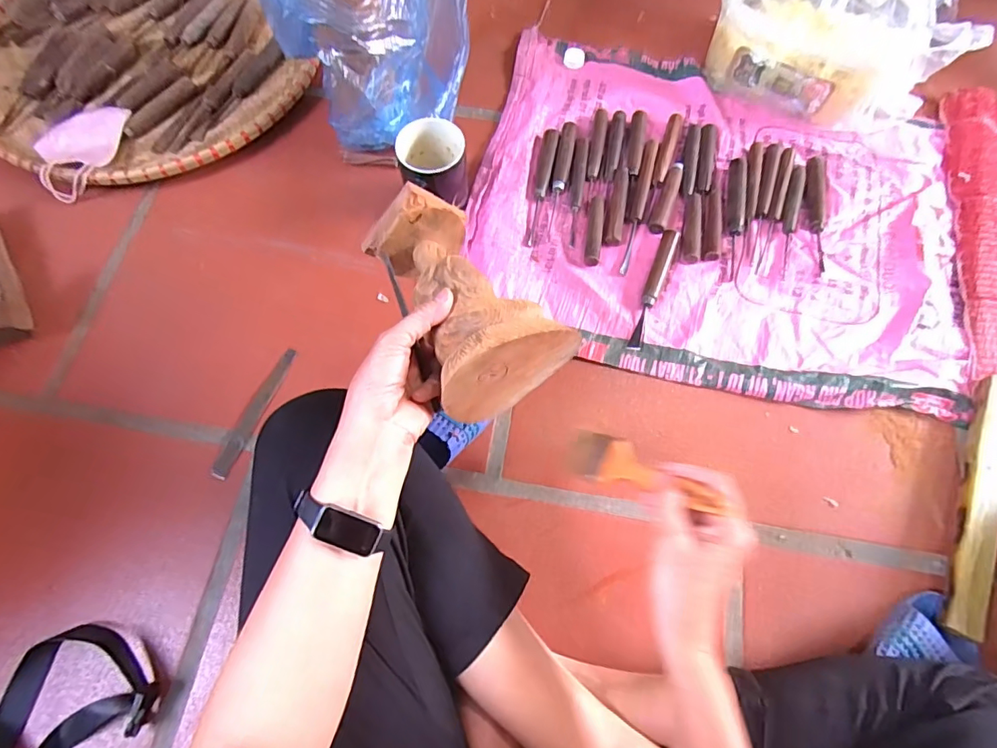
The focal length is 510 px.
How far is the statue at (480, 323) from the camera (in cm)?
42.0
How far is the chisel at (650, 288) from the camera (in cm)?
62.0
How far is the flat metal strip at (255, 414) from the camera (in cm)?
57.5
